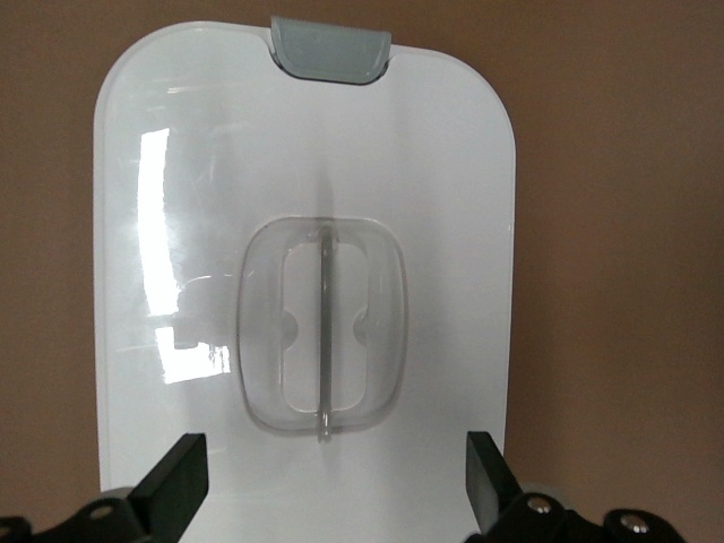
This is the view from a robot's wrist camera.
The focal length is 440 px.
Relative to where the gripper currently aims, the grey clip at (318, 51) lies 15 mm left and 176 mm up.
